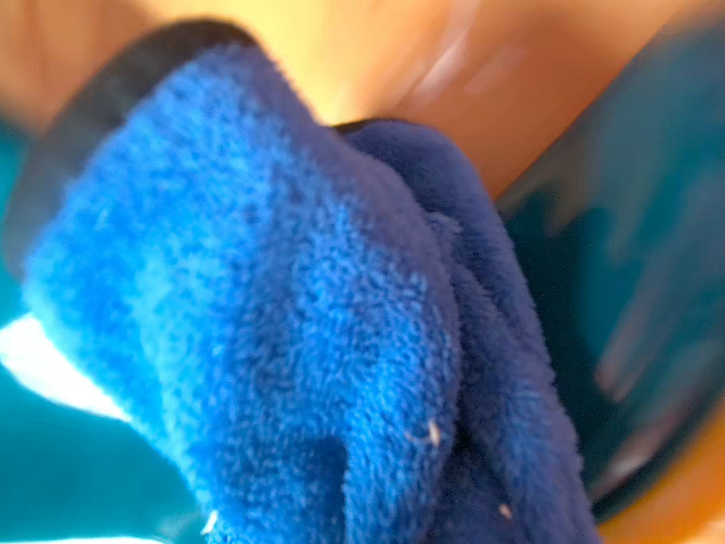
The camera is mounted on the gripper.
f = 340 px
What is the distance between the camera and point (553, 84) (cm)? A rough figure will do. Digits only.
13
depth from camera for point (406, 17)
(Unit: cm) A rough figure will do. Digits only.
14
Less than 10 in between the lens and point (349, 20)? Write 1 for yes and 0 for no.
1
